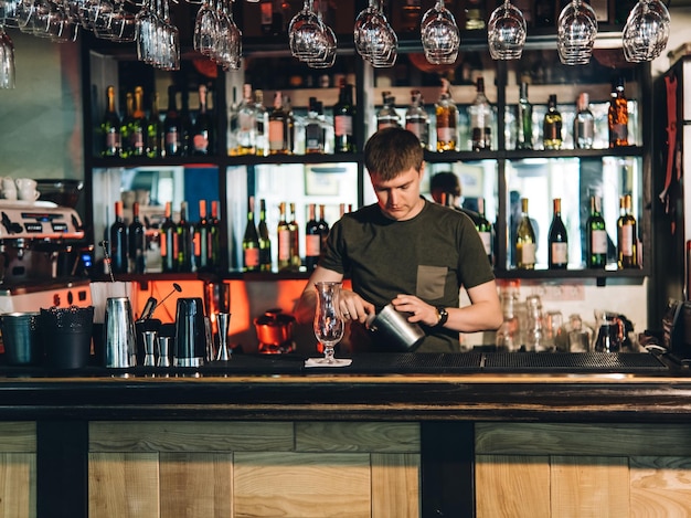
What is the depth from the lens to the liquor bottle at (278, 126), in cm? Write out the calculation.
Edges: (276, 92), (278, 154)
Actual size across the line of sight ≈ 27.0 cm
Size in the image = √((278 - 276)² + (154 - 92)²) = 62 px
Focal length ≈ 900 px
Distance from the camera = focal length · actual size / size in the image = 900 · 27.0 / 62 = 391.9 cm
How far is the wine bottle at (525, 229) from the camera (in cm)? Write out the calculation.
Edges: (526, 198), (526, 269)
Actual size across the line of sight ≈ 31.1 cm
Size in the image = 269 - 198 = 71 px
Distance from the camera = focal length · actual size / size in the image = 900 · 31.1 / 71 = 394.2 cm
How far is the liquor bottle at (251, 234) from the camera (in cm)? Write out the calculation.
Edges: (251, 196), (251, 271)
Actual size across the line of sight ≈ 34.1 cm
Size in the image = 271 - 196 = 75 px
Distance from the camera = focal length · actual size / size in the image = 900 · 34.1 / 75 = 409.2 cm
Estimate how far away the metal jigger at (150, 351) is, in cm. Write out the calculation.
Edges: (149, 331), (149, 366)
Actual size across the line of sight ≈ 9.5 cm
Size in the image = 366 - 331 = 35 px
Distance from the camera = focal length · actual size / size in the image = 900 · 9.5 / 35 = 244.3 cm
